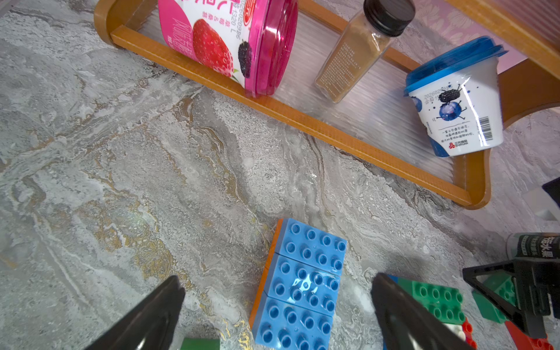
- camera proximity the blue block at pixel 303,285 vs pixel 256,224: blue block at pixel 303,285
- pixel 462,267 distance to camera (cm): 27.1
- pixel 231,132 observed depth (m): 0.228
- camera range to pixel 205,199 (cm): 20.4
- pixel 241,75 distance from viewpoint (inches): 7.1
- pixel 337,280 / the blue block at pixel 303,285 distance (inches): 1.2
